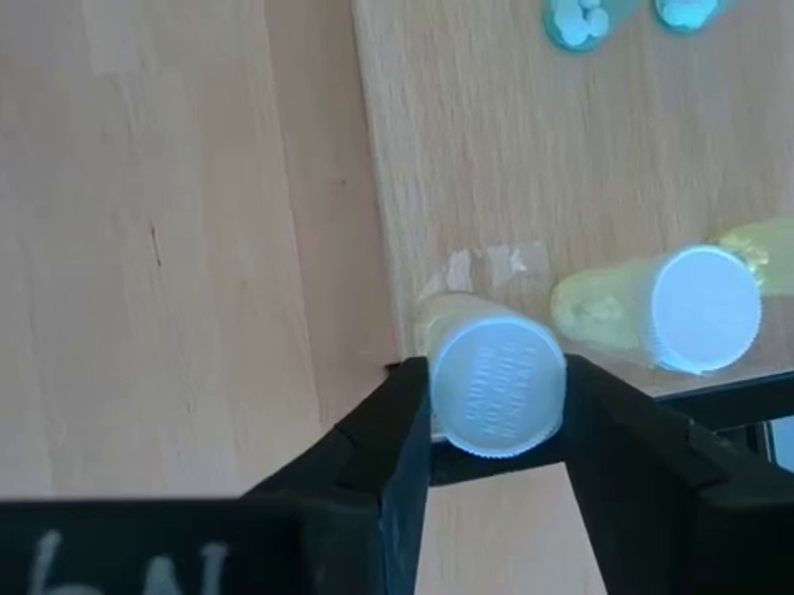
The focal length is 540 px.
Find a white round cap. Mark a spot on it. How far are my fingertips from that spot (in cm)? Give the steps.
Where the fingertips would meet: at (491, 386), depth ≈ 10.9 cm
White round cap: at (707, 304), depth ≈ 11.3 cm
Forward = object depth - fingertip depth = 11.3 - 10.9 = 0.4 cm
Right of the fingertips ≈ 4.7 cm
Down from the fingertips ≈ -1.7 cm
Total distance = √(forward² + right² + down²) = √(0.4² + 4.7² + (-1.7)²) = 5.0 cm
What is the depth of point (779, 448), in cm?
35.5
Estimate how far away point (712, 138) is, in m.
0.181
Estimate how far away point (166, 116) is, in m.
0.292
